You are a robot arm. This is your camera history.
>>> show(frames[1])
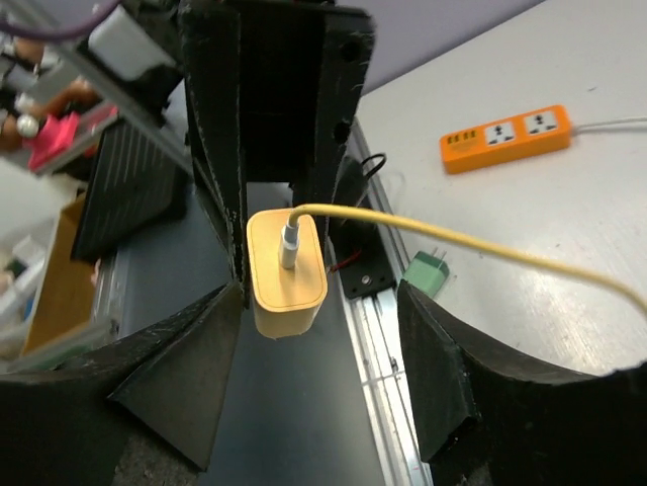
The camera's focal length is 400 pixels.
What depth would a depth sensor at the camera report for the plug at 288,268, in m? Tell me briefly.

About 0.154 m from the camera.

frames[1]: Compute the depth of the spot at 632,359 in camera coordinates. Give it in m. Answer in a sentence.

Its depth is about 0.370 m.

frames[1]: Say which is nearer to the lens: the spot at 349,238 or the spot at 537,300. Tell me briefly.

the spot at 537,300

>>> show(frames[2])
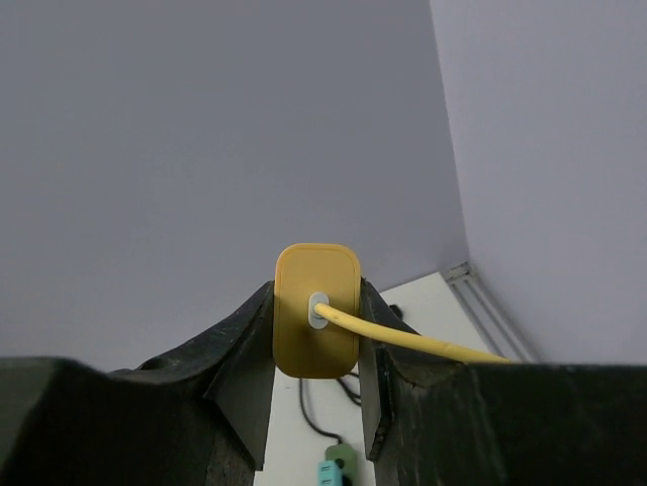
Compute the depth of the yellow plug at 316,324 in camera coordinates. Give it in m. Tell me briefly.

Approximately 0.122 m.

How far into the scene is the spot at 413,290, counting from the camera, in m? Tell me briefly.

Close to 0.878 m.

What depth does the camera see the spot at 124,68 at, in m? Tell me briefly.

Somewhere near 0.583 m.

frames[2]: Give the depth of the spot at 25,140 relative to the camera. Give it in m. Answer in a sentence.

It's about 0.614 m away.

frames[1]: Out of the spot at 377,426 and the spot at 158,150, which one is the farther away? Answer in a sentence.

The farther one is the spot at 158,150.

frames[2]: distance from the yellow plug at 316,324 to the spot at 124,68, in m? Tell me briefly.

About 0.619 m apart.

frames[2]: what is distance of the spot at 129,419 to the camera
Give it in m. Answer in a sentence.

The camera is 0.043 m from the spot at 129,419.

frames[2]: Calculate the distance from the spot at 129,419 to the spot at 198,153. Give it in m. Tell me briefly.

Around 0.684 m.

